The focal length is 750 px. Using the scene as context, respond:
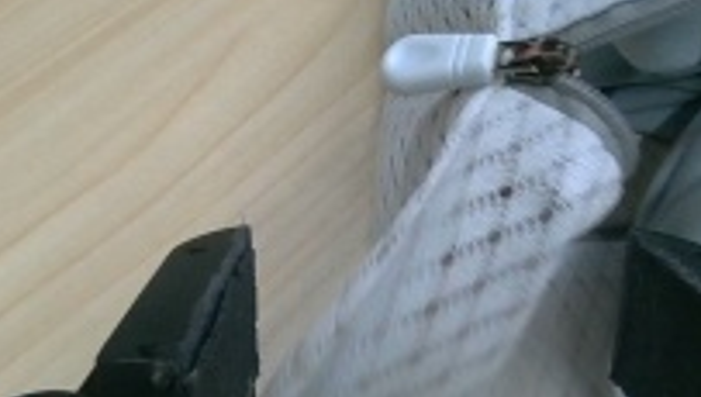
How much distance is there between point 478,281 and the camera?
0.340 ft

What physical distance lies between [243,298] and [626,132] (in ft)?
0.171

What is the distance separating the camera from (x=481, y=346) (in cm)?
10.5

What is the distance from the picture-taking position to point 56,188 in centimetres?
18.0

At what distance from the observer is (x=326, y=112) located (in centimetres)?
19.4

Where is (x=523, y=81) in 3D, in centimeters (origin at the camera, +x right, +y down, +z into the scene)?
(2.5, -1.7, 10.9)

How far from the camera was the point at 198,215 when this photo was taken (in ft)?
0.574

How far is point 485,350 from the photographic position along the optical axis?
10.5 centimetres

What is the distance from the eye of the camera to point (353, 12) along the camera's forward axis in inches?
8.53

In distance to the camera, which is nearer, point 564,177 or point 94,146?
point 564,177

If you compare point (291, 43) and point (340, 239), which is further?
point (291, 43)

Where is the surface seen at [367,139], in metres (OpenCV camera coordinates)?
(0.004, -0.014, 0.189)

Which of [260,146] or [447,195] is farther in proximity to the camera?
[260,146]

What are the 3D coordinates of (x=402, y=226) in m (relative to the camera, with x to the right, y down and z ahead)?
(0.008, 0.004, 0.108)

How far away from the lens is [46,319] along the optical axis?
0.159 m

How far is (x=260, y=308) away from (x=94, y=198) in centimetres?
5.0

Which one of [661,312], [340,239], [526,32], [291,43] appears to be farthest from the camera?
[291,43]

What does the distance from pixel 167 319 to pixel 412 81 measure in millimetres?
57

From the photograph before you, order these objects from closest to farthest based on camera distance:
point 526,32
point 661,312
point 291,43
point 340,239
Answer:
point 661,312 < point 526,32 < point 340,239 < point 291,43

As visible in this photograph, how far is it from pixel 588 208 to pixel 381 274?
0.030 m

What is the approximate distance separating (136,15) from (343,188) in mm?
84

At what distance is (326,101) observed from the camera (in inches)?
7.74

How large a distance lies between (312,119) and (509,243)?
99mm
